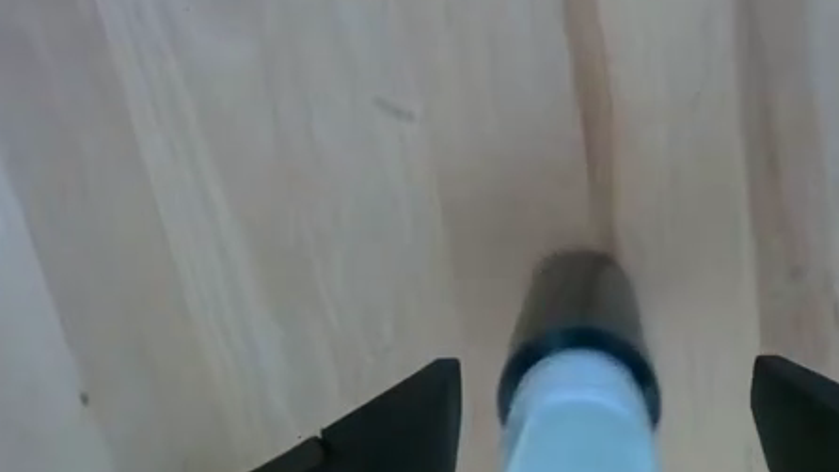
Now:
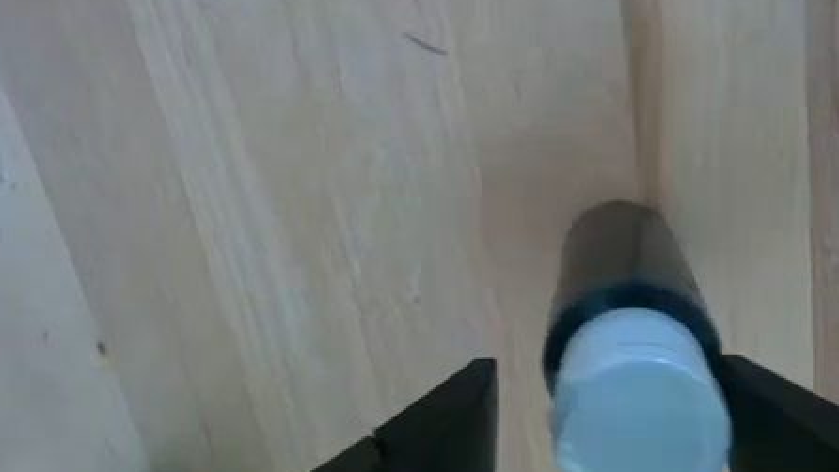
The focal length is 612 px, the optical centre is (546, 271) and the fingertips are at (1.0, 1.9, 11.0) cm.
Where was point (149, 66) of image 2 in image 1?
[137, 132]
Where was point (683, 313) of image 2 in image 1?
[626, 354]
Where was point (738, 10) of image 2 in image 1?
[677, 77]
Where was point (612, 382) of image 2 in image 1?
[555, 418]
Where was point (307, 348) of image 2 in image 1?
[284, 396]
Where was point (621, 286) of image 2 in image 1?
[573, 328]
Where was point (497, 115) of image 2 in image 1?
[461, 174]
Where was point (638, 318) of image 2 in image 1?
[585, 358]
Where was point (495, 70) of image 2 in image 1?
[459, 133]
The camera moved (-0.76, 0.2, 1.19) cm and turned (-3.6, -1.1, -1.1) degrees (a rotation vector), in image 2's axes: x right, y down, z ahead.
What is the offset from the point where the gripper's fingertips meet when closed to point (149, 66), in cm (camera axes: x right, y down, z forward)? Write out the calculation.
In image 1: (137, 132)
Lens distortion: small
Without the rotation = (137, 132) rotated by (3.6, 1.1, 1.1) degrees = (150, 85)
Parallax in y = 85 - 66 = 19 px
Pixels from centre = 85 - 271 = -186 px
Depth = (focal length · move down - pixels from centre · move ahead) / parallax = (612 · 0.2 - (-186) · 1.19) / 19 = (122.4 - (-221.34)) / 19 = 343.74 / 19 = 18.1 cm
Right of the camera ≈ -11.9 cm
Down from the camera ≈ -6.1 cm
Offset = (right, down, depth) - fingertips = (-11.9, -6.1, 18.1) - (1.0, 1.9, 11.0) = (-12.9, -8.0, 7.1) cm
Is that point where the fingertips would close? no
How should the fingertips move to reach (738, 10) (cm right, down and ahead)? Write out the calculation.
In image 1: (677, 77)
Lens distortion: small
Without the rotation = (677, 77) rotated by (3.6, 1.1, 1.1) degrees = (697, 36)
Parallax in x = 697 - 738 = -41 px
Pixels from centre = 697 - 546 = 151 px
Depth = (focal length · move right - pixels from centre · move ahead) / parallax = (612 · (-0.76) - 151 · 1.19) / (-41) = (-465.12 - 179.69) / (-41) = -644.81 / (-41) = 15.7 cm
Right of the camera = (x - centre x) · depth / focal length = (738 - 546) · 15.7 / 612 = 4.9 cm
Down from the camera = (y - centre y) · depth / focal length = (10 - 271) · 15.7 / 612 = -6.7 cm
Offset = (right, down, depth) - fingertips = (4.9, -6.7, 15.7) - (1.0, 1.9, 11.0) = (3.9, -8.6, 4.7) cm
Is that point where the fingertips would close? no
